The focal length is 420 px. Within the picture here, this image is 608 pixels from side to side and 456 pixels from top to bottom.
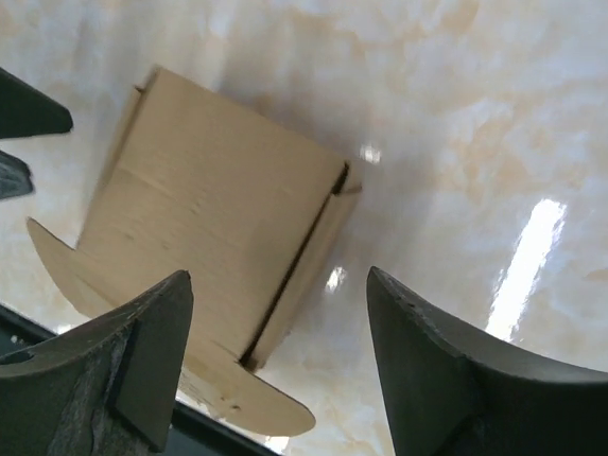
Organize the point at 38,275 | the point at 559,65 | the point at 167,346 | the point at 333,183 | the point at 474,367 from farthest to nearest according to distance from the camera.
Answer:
the point at 38,275 > the point at 559,65 > the point at 333,183 > the point at 167,346 > the point at 474,367

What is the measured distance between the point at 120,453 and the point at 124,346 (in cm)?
2.1

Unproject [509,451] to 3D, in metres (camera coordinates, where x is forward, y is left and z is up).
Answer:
(0.062, -0.030, -0.033)

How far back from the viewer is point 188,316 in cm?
14.0

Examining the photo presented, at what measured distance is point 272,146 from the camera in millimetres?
181

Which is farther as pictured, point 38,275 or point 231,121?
point 38,275

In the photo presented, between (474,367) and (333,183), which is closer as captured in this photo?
(474,367)

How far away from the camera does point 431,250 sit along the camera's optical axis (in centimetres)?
22.6

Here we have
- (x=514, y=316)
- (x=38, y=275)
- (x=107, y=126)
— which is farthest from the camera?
(x=38, y=275)

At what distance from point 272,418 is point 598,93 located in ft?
0.71

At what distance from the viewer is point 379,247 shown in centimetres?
23.4

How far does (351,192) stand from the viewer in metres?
0.18

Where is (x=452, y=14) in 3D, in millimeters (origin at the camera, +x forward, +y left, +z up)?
(208, -75, 107)

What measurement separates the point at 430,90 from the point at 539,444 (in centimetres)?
19.1

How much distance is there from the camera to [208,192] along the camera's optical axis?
0.19 metres

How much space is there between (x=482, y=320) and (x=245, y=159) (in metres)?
0.15

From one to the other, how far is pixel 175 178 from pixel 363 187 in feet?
0.33

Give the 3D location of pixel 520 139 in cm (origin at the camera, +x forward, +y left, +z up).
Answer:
(20.7, -10.7, 4.4)

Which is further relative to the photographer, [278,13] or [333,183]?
[278,13]

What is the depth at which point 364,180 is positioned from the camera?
0.758 ft

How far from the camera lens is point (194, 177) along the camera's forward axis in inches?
7.46

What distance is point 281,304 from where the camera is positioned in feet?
0.61

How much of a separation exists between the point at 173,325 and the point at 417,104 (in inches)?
6.56
